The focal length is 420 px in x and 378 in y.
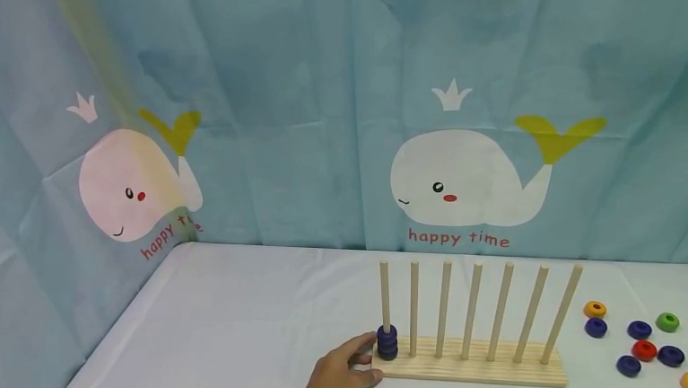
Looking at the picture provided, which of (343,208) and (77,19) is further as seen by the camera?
(343,208)

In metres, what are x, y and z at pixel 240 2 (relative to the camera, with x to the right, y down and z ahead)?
(-0.135, -0.278, 0.568)

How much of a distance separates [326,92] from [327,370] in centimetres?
43.1

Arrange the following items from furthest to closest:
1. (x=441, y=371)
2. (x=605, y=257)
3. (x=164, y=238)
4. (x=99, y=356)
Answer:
(x=164, y=238)
(x=605, y=257)
(x=99, y=356)
(x=441, y=371)

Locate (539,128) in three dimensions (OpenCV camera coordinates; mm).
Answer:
(282, -105, 597)

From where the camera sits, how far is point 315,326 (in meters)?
0.661

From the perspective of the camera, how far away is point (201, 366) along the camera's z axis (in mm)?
609

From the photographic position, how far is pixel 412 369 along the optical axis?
565 mm

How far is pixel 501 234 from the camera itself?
0.739 metres

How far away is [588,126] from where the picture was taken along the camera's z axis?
58.1 centimetres

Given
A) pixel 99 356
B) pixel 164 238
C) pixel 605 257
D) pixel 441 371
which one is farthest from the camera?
pixel 164 238

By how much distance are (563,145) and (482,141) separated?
115mm

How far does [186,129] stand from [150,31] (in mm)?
159

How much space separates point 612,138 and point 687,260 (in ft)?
1.140

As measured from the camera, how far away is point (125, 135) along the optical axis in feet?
2.357

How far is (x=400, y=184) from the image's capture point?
0.709 metres

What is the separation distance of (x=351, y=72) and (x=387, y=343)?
42.5 cm

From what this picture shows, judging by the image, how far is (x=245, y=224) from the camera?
811mm

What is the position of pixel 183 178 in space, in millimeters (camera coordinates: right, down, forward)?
(-284, -29, 756)

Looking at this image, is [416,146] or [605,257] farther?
[605,257]

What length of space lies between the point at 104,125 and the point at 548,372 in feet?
2.532

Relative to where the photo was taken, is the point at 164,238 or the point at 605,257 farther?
the point at 164,238

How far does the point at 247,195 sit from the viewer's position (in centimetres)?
76.4
